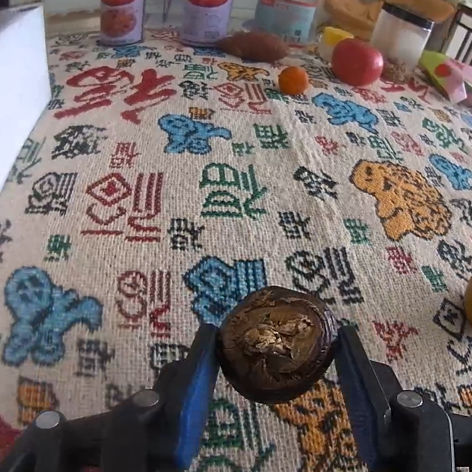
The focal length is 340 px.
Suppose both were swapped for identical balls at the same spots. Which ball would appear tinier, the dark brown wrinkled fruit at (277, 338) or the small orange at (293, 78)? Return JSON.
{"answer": "the small orange"}

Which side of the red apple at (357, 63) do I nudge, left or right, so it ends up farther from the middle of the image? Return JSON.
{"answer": "left"}

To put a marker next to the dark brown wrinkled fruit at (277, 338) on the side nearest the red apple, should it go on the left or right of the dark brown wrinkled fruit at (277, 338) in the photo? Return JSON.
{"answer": "right"}

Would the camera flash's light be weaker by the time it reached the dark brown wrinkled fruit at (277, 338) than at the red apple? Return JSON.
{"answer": "no"}

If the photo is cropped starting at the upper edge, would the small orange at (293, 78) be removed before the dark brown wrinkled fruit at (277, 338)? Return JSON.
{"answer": "yes"}

